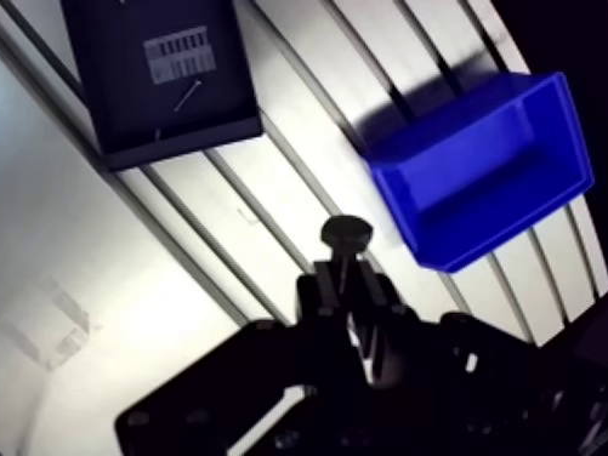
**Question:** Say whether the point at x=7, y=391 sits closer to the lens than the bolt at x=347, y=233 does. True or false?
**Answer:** False.

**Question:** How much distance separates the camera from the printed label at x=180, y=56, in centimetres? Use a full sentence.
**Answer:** From the lens, the printed label at x=180, y=56 is about 33.4 centimetres away.

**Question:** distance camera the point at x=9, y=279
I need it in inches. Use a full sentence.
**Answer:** From where the picture was taken, the point at x=9, y=279 is about 14.7 inches away.

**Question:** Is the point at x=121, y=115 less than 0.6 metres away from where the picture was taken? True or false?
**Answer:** True.

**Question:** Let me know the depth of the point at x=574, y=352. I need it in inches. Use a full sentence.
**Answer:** Seen from the camera, the point at x=574, y=352 lies at a depth of 43.0 inches.

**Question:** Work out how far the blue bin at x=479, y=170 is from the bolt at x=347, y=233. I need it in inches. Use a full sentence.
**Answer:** The segment joining the blue bin at x=479, y=170 and the bolt at x=347, y=233 has a length of 11.1 inches.

